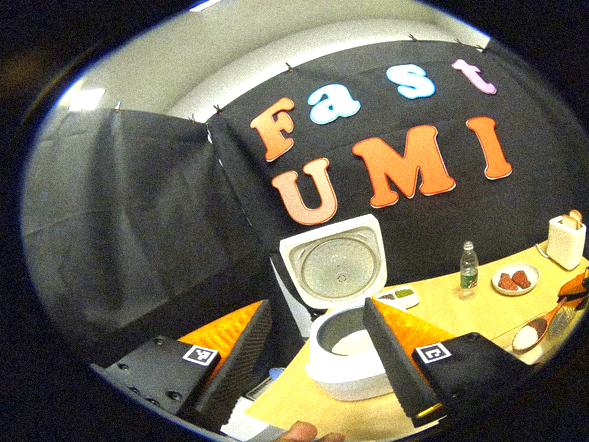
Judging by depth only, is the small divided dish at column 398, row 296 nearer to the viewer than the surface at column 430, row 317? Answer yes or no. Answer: no
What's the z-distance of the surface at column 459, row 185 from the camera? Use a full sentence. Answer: Relative to the camera, the surface at column 459, row 185 sits at a depth of 544 millimetres.
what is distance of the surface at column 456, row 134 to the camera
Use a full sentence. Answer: The depth of the surface at column 456, row 134 is 496 millimetres.
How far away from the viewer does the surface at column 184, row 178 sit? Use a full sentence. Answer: The depth of the surface at column 184, row 178 is 835 millimetres.
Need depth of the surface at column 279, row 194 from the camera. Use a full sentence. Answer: The distance between the lens and the surface at column 279, row 194 is 1008 millimetres.
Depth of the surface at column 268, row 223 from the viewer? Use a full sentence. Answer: The surface at column 268, row 223 sits 1067 millimetres from the camera.
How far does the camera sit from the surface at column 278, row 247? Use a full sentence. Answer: The surface at column 278, row 247 has a depth from the camera of 1075 millimetres.
